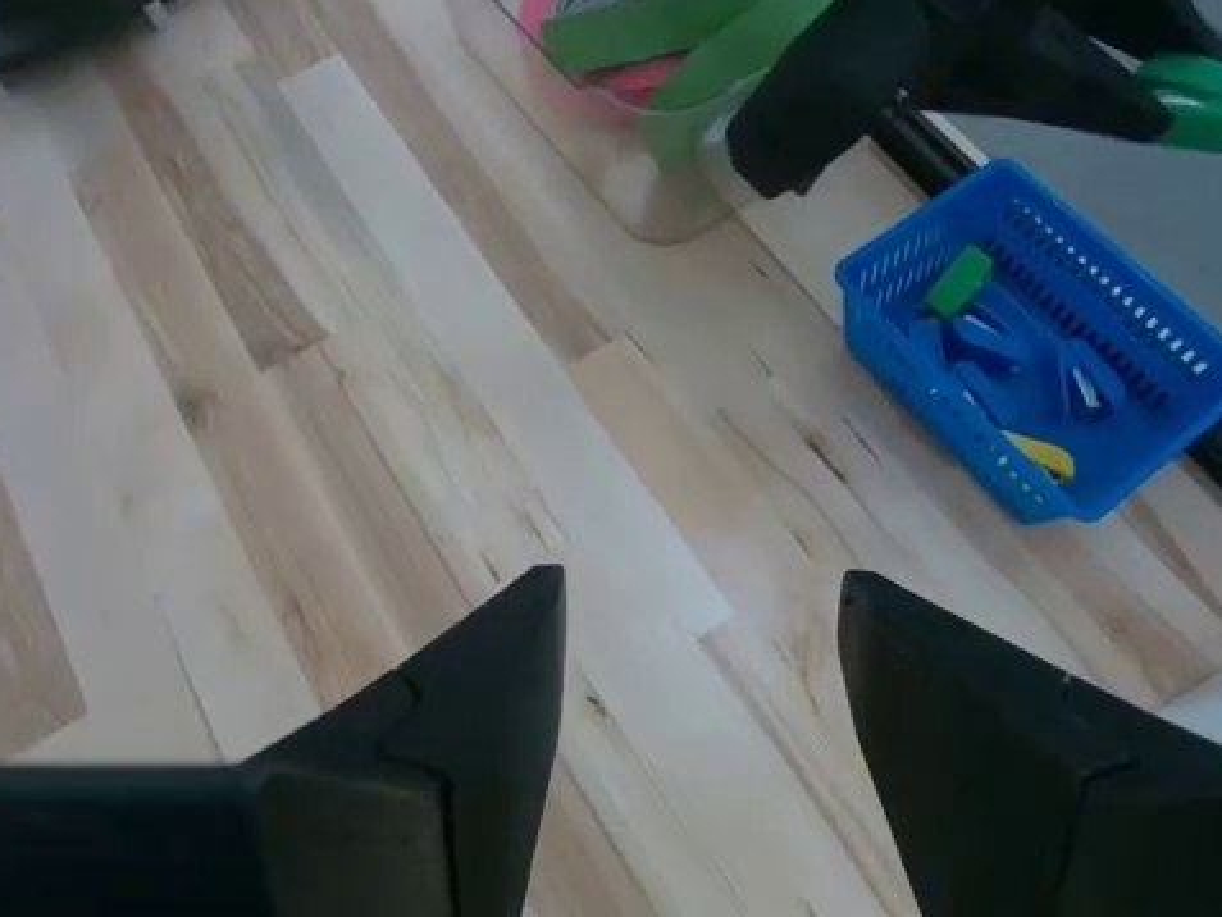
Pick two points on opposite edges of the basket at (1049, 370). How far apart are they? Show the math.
Real size ≈ 11.8 cm
Edges: (936, 438), (1122, 251)
Size in the image = sqrt((1122 - 936)^2 + (438 - 251)^2) = 264 px
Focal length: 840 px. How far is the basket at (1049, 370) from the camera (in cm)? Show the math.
Depth = focal length * real size / size in the image = 840 * 11.8 / 264 = 37.5 cm
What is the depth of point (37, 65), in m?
0.517
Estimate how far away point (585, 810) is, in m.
0.342
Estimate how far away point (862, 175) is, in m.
0.466
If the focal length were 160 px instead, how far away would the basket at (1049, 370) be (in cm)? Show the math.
Depth = focal length * real size / size in the image = 160 * 11.8 / 264 = 7.2 cm
